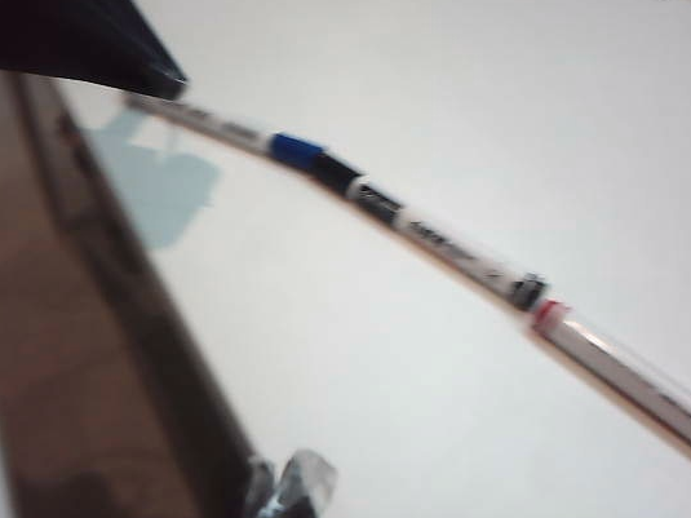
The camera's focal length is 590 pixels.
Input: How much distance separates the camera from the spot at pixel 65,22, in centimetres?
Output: Around 22 centimetres.
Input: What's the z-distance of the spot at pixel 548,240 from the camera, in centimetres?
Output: The depth is 31 centimetres.
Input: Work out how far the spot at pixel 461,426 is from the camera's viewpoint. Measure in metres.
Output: The depth is 0.23 metres.
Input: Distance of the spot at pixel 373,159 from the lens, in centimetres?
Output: I'd say 35 centimetres.
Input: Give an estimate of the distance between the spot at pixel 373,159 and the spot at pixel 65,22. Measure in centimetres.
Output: That's roughly 18 centimetres.
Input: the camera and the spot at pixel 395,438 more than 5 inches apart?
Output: Yes.
